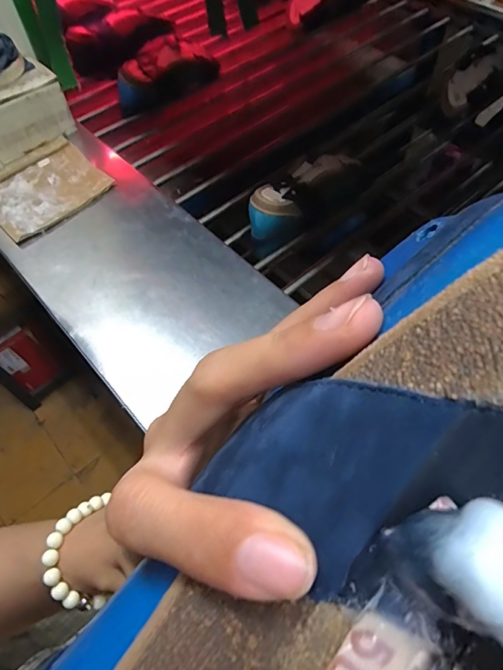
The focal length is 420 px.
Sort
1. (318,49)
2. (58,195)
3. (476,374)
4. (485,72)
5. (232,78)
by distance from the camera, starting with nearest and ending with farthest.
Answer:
1. (476,374)
2. (58,195)
3. (485,72)
4. (232,78)
5. (318,49)

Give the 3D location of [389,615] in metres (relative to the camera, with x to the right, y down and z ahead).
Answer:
(0.025, 0.051, 0.077)

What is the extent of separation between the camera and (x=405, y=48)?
1.071 metres

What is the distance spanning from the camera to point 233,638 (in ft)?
0.269

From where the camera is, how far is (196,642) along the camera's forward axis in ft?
0.274

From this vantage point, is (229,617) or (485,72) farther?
(485,72)

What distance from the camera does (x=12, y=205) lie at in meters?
0.618

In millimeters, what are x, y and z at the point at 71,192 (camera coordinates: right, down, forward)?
(-275, -218, 639)

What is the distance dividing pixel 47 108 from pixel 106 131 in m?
0.169

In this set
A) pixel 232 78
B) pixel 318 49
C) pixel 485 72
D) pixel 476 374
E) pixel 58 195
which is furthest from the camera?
pixel 318 49

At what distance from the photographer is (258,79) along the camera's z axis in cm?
99.7

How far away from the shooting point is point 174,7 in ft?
3.747

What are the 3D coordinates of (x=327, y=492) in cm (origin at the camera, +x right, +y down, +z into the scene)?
(1.4, 3.0, 7.9)

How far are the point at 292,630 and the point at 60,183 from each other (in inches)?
27.95

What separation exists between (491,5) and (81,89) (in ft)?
3.240

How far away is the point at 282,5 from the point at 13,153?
0.803 meters

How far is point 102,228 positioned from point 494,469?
0.609 meters

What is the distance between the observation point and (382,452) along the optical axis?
75 millimetres

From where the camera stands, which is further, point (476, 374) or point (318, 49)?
point (318, 49)

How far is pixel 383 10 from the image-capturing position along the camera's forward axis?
1.079 m

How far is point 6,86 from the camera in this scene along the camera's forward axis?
0.641 m

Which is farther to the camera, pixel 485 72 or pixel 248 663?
pixel 485 72
